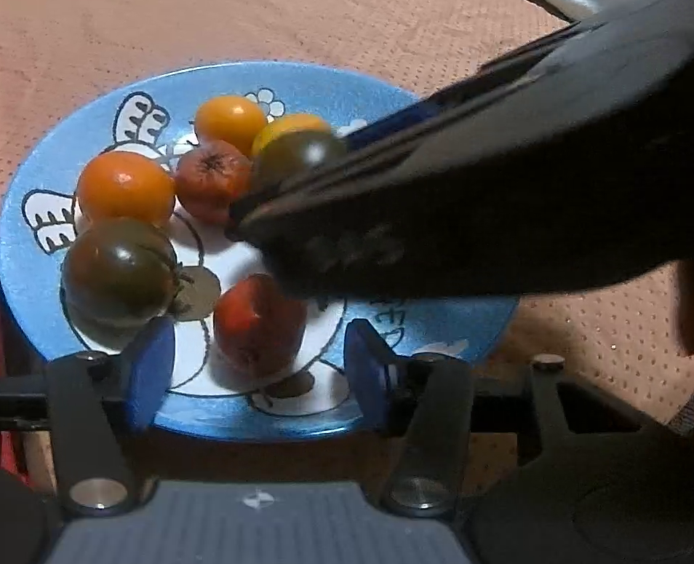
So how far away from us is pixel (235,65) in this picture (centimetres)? In this image, the depth of pixel (235,65) is roughly 25.9 cm.
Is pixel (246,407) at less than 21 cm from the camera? yes
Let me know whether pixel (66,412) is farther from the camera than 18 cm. no
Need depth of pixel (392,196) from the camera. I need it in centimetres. The scene depth at pixel (392,196) is 7.5 cm.
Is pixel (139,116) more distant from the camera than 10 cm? yes
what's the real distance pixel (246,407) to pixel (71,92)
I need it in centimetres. Taking depth into account, pixel (246,407) and pixel (71,92) are 21.8 cm apart.
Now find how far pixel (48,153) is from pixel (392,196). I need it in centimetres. Measured point to point, pixel (392,196) and pixel (48,153) are 18.4 cm apart.
